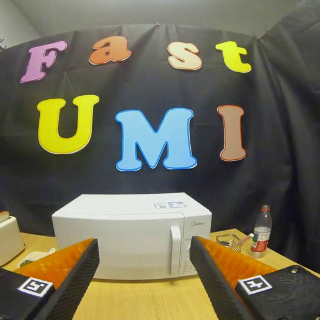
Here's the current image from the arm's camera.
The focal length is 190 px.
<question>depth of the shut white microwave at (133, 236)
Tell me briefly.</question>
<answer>In this image, the depth of the shut white microwave at (133, 236) is roughly 16.8 inches.</answer>
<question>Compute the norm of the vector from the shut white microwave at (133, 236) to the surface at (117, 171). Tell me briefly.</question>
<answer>The shut white microwave at (133, 236) and the surface at (117, 171) are 17.3 inches apart.</answer>
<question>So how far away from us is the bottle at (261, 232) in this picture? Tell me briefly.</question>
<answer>The distance between the lens and the bottle at (261, 232) is 20.4 inches.</answer>
